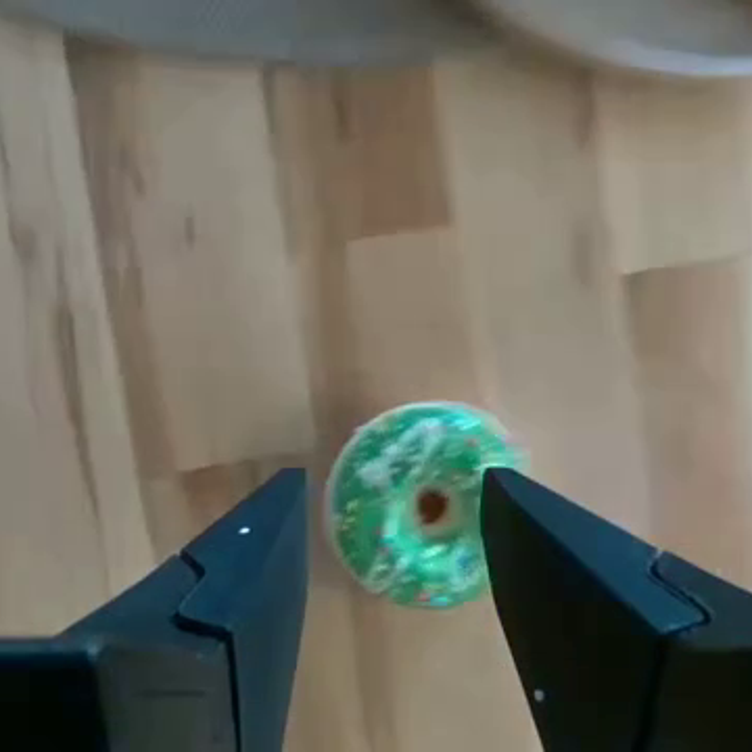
**Question:** Check whether the green mini donut seen at (416, 458) sits less than 0.9 inches away from the jaw tips. Write 1 for yes and 0 for no.
**Answer:** 0

